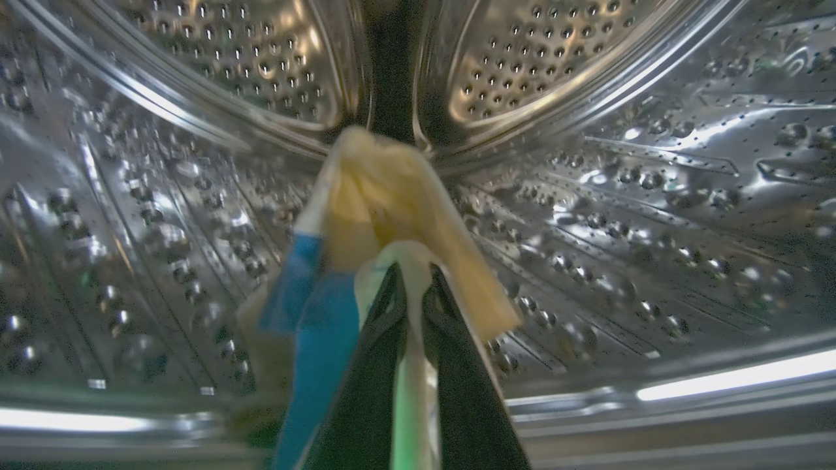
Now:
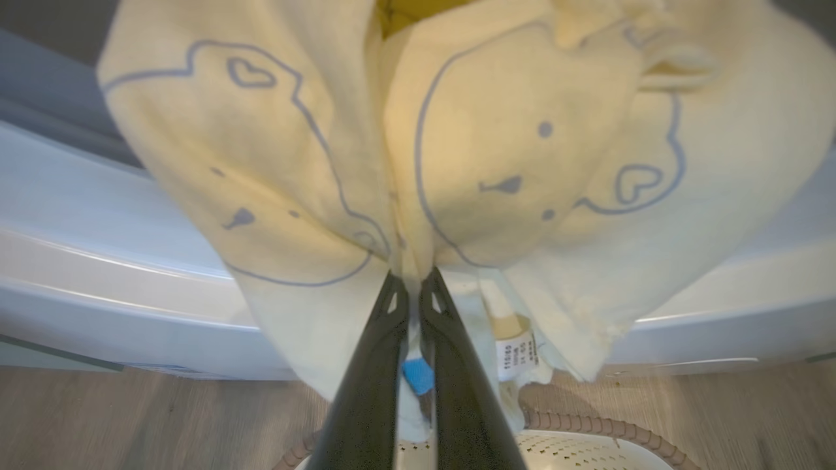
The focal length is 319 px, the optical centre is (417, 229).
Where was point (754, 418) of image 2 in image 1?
out of view
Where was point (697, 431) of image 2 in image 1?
out of view
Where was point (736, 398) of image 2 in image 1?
out of view
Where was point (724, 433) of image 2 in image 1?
out of view
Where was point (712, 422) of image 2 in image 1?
out of view
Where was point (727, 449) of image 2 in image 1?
out of view
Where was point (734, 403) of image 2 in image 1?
out of view
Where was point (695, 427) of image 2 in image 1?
out of view
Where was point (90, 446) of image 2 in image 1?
out of view
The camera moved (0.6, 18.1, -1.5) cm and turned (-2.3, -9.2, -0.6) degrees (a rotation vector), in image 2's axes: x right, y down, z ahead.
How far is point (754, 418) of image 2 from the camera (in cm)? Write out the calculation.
Match in image 1: out of view, so can't triangulate
Estimated depth: about 31.9 cm
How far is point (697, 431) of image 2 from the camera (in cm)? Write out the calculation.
Match in image 1: out of view, so can't triangulate
Estimated depth: about 31.7 cm
